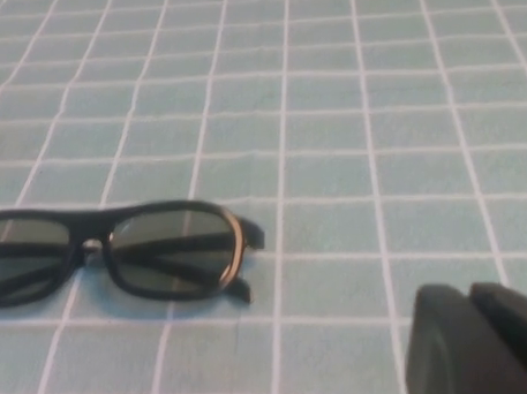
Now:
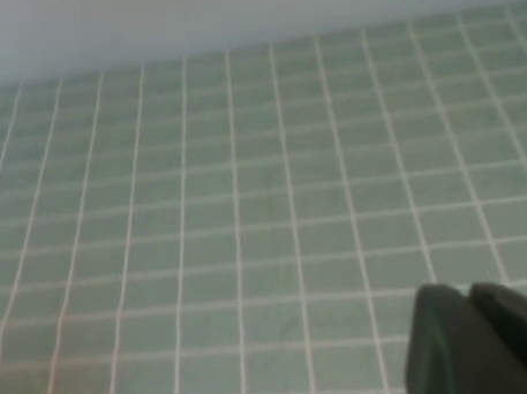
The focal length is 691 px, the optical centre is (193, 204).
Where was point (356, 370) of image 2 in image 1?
[339, 133]
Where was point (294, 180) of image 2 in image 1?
out of view
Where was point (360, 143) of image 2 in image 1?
out of view
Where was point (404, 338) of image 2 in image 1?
[402, 107]
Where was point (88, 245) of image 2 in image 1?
[48, 39]
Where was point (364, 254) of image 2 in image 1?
[365, 42]
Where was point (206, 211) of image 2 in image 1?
[188, 13]
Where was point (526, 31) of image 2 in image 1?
out of view
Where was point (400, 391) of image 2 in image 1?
[391, 150]
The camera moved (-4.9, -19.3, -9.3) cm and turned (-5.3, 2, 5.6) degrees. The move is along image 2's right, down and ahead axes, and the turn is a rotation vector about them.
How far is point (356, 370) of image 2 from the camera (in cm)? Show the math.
Match in image 1: (339, 133)
Lens distortion: small
With the camera's turn undone = (339, 133) rotated by (5.3, -2, -5.6) degrees = (305, 55)
Shift in y = 55 - 370 = -315 px
Pixels from centre = 55 - 204 = -149 px
Depth = (focal length · move down - pixels from centre · move ahead) / shift = (691 · (-19.3) - (-149) · (-9.3)) / (-315) = (-13336.3 - 1385.7) / (-315) = -14722 / (-315) = 46.7 cm
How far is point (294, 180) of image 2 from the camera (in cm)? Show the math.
Match in image 1: out of view, so can't triangulate
Depth by eye ≈ 59.8 cm
